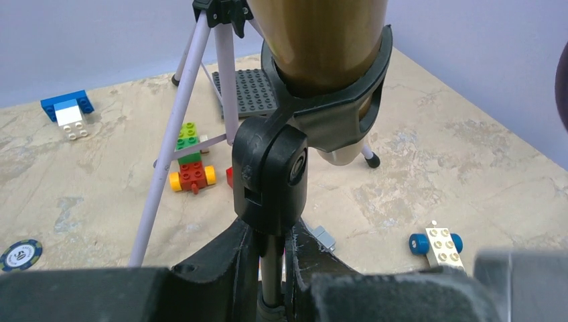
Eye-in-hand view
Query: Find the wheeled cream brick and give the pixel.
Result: <439, 243>
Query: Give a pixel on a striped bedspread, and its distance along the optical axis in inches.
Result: I can't answer that: there isn't a striped bedspread in the photo.
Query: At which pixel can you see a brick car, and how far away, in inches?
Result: <191, 176>, 15.7 inches
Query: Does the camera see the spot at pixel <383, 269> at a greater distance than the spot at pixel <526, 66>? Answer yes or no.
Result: no
